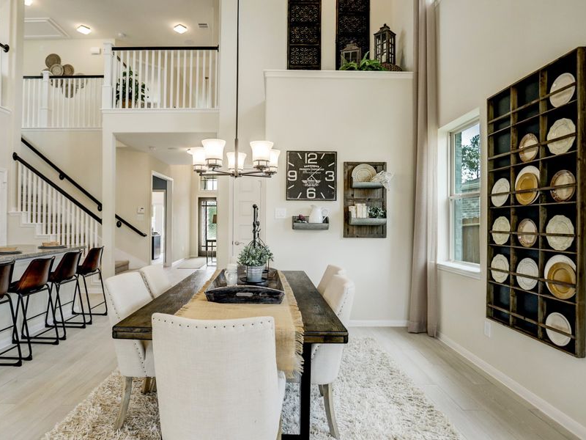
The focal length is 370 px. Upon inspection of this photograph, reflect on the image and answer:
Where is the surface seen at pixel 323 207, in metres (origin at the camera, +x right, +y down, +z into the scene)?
(0.33, -0.14, 4.21)

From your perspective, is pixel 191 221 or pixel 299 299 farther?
pixel 191 221

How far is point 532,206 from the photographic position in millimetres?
2523

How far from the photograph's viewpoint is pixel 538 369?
2.50 metres

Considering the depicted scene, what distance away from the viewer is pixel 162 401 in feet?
4.59

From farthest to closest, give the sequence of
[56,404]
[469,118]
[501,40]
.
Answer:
[469,118], [501,40], [56,404]

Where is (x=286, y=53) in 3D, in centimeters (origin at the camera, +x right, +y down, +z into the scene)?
(-10, -238, 535)

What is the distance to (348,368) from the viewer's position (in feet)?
9.77

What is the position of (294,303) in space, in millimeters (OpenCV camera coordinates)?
(7, 478, 2157)

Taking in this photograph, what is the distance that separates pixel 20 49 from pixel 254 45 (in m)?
3.77

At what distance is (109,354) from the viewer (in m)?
3.25

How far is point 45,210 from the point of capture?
19.0 ft

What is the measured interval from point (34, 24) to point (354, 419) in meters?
9.08

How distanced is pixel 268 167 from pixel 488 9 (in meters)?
2.15

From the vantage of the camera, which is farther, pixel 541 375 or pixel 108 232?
pixel 108 232

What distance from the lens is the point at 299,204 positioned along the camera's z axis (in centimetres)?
421

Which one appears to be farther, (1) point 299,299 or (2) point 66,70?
(2) point 66,70

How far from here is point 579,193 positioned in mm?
2138

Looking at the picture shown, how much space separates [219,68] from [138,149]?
2587 mm

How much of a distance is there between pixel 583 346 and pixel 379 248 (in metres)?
2.23

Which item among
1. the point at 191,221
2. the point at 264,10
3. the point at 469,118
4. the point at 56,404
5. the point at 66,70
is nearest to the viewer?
the point at 56,404

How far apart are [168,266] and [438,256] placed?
23.3ft

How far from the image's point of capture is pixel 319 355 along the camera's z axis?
6.80ft
